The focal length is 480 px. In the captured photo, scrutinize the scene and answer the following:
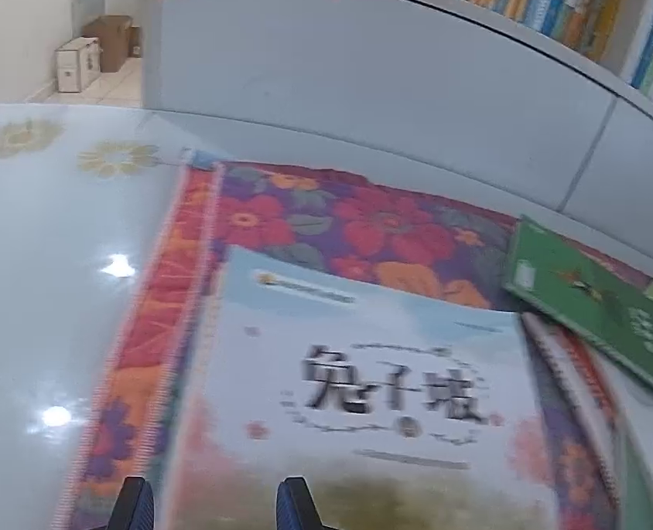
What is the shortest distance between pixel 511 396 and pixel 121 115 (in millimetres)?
437

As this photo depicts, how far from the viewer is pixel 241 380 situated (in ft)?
0.599

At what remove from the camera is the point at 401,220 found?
0.377 m

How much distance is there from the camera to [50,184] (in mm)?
331

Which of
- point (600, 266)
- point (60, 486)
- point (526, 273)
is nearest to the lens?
point (60, 486)

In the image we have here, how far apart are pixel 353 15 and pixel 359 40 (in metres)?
0.026

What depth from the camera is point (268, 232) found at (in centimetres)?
31.2

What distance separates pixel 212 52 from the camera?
0.437m

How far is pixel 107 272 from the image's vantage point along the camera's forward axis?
0.267 m

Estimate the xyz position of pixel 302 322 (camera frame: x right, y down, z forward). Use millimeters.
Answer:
(-11, 26, 218)

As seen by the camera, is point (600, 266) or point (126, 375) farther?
point (600, 266)

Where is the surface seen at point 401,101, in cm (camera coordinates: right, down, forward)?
(8.4, -17.2, 47.8)

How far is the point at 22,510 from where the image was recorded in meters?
0.146

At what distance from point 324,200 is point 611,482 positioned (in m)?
0.283

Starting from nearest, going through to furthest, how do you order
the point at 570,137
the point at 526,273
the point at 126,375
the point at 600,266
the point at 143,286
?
the point at 126,375 < the point at 143,286 < the point at 526,273 < the point at 600,266 < the point at 570,137

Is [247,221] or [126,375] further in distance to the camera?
[247,221]

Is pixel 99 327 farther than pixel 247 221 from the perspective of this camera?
No

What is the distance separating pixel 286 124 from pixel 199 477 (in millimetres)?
413

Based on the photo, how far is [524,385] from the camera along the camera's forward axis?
0.230m

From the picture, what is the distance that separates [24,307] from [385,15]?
1.322 feet

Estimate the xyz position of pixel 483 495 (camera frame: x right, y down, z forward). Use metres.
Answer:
(0.070, 0.090, 0.174)

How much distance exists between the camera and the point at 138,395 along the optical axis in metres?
0.204

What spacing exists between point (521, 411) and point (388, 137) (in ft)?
1.160
